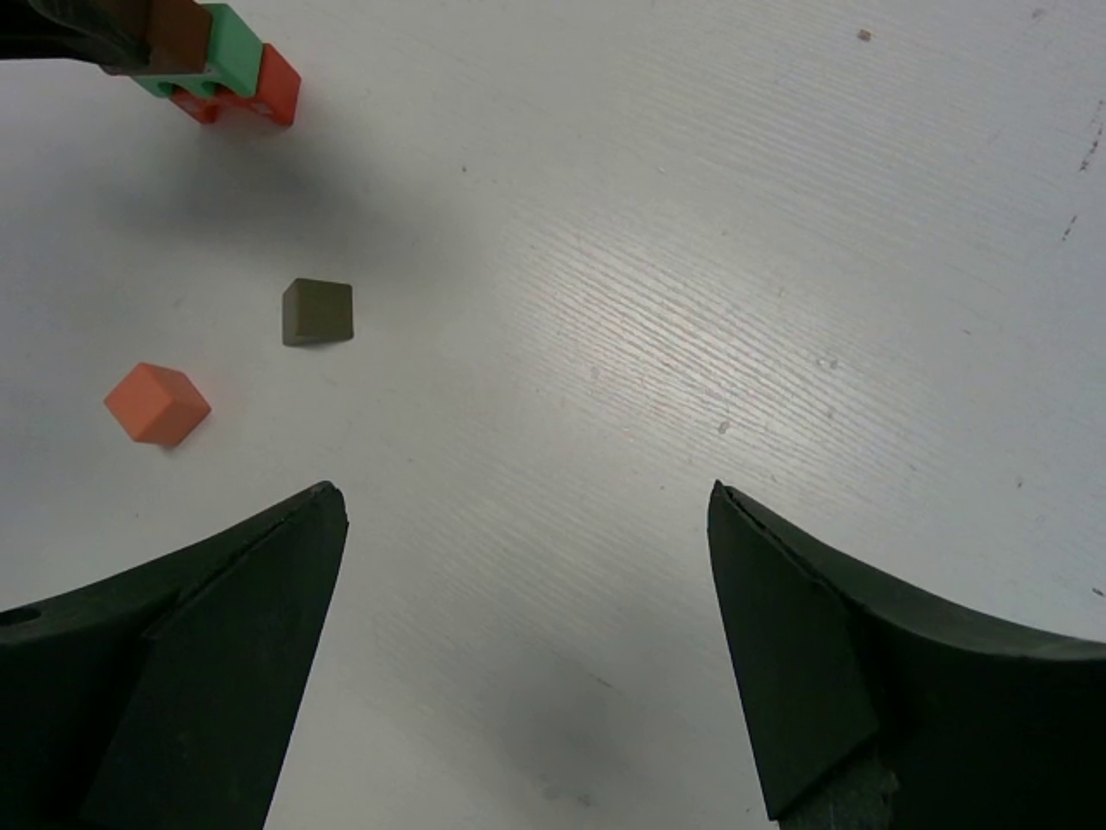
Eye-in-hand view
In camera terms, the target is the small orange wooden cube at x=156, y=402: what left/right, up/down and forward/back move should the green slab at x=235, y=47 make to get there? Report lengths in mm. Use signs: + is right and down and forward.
[-44, 170, 11]
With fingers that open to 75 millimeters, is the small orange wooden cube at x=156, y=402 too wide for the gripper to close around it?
no
